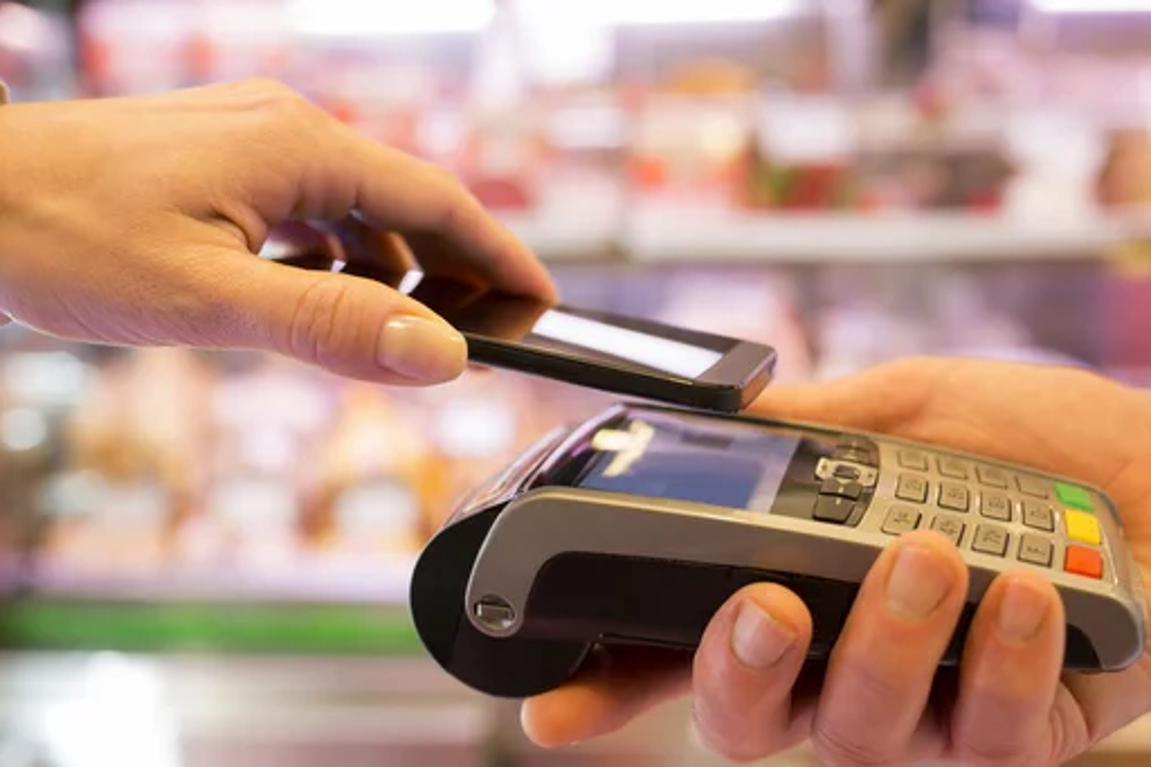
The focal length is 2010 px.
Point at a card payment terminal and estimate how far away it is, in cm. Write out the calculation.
Position in the image: (729, 534)
Endpoints: (419, 561), (1120, 527)
Apparent size = sqrt((1120 - 419)^2 + (561 - 527)^2) = 702 px
Real size: about 16.8 cm
Distance from the camera = focal length * real size / apparent size = 2010 * 16.8 / 702 = 48.1 cm
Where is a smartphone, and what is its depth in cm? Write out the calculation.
Position in the image: (596, 345)
Endpoints: (340, 268), (763, 385)
Apparent size = sqrt((763 - 340)^2 + (385 - 268)^2) = 439 px
Real size: about 10.4 cm
Distance from the camera = focal length * real size / apparent size = 2010 * 10.4 / 439 = 47.6 cm
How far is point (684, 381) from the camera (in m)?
0.46
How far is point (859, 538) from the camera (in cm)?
46.2
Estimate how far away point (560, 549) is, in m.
0.47
